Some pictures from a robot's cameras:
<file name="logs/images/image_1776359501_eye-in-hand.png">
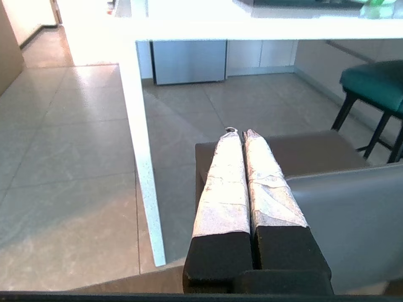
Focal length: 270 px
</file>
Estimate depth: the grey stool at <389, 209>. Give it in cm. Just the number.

30.3

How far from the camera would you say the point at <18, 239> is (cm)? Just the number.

114.8

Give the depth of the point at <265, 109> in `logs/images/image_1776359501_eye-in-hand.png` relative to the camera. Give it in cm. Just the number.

214.6

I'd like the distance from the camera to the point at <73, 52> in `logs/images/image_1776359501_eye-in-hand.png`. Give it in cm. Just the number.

315.8

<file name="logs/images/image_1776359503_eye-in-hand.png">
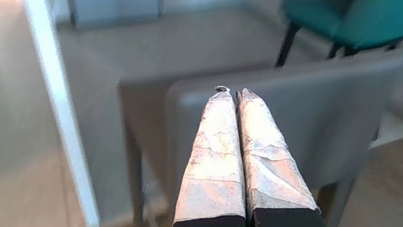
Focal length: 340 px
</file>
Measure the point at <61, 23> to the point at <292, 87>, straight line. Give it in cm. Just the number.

239.1

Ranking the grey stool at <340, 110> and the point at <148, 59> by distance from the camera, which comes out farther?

point at <148, 59>

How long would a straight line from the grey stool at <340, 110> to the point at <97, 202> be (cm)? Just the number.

98.7

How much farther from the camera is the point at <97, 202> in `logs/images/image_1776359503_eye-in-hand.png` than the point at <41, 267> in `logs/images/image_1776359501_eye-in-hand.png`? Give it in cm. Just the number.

18.2

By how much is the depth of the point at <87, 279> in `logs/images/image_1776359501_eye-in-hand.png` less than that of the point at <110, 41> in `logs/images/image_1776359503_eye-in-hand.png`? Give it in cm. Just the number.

128.0

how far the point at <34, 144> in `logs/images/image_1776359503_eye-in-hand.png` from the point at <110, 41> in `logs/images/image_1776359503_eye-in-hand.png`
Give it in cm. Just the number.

104.0

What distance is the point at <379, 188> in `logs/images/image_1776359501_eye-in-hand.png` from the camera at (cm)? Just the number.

27.5

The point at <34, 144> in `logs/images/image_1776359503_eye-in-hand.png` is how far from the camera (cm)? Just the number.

145.8

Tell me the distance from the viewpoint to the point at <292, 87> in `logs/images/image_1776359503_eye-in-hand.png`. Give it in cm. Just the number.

43.9

